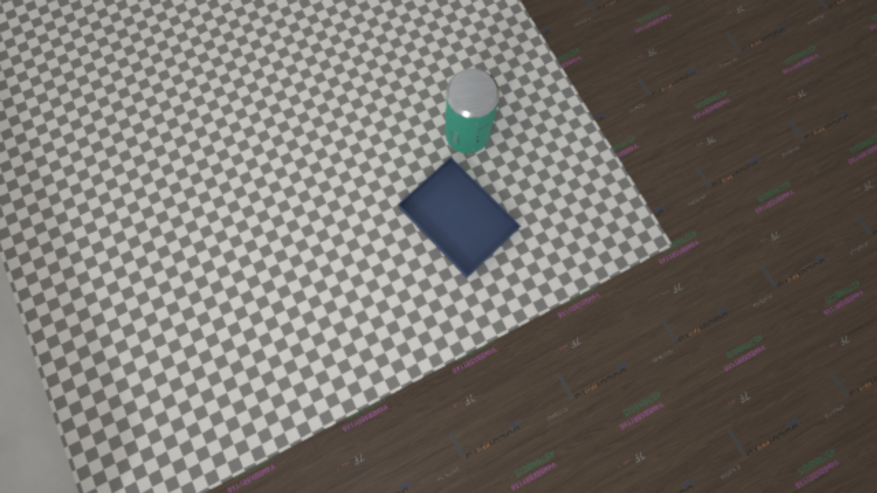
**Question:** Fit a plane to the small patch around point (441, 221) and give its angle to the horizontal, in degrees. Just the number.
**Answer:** 0

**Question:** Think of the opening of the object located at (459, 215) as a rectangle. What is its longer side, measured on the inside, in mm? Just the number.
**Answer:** 138

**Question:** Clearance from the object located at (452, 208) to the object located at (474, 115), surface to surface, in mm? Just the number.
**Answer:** 17

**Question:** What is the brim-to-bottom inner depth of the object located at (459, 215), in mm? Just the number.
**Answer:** 17

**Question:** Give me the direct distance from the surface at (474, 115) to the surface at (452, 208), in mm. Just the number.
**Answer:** 147

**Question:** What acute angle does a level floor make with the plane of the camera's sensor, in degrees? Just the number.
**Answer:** 11

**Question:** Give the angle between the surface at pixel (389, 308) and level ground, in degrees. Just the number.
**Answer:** 0

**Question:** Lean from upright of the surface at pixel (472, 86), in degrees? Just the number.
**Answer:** 90

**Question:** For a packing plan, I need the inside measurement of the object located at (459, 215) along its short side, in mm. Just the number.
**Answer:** 100

